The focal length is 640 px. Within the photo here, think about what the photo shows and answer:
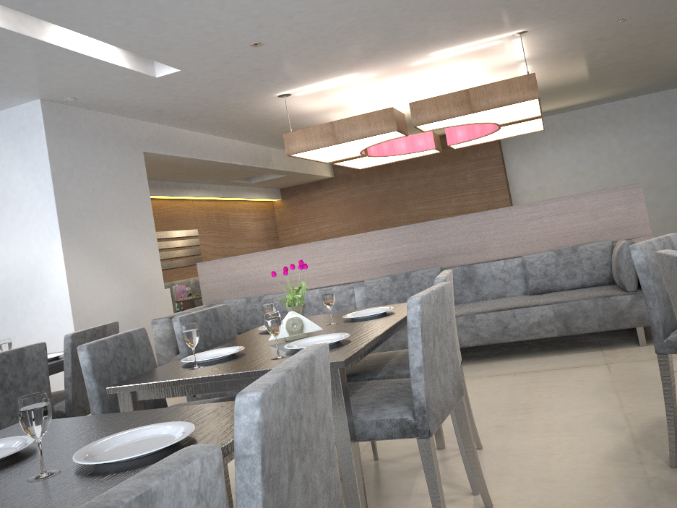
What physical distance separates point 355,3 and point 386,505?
3.11 metres

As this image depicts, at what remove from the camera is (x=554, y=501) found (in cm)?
213

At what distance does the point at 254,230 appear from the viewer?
1110cm

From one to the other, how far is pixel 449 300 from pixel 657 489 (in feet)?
2.92

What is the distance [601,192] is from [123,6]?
3.51 meters

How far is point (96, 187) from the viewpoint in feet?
18.1

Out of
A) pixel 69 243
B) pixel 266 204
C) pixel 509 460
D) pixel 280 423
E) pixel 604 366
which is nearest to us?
pixel 280 423

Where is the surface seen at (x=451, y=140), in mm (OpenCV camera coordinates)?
(1371, -1371, 7624)

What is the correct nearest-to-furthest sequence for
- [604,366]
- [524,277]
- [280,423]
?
[280,423], [604,366], [524,277]

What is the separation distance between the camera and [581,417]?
2.89m

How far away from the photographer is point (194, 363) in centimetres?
206

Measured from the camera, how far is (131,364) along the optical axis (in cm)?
234

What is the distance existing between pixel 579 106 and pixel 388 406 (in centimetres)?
966

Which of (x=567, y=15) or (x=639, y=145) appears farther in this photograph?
(x=639, y=145)

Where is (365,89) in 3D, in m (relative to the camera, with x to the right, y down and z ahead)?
(0.29, -1.72, 6.57)

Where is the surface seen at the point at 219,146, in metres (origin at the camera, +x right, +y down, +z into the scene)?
(-1.44, -1.31, 7.68)

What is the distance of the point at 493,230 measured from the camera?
4977mm

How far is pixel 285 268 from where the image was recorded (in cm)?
244

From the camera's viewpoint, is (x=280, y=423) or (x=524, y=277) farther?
(x=524, y=277)

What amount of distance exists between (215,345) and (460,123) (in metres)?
4.30

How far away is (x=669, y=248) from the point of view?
2.35 m

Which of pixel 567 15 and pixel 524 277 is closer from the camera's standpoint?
pixel 524 277

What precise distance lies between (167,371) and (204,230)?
761 cm
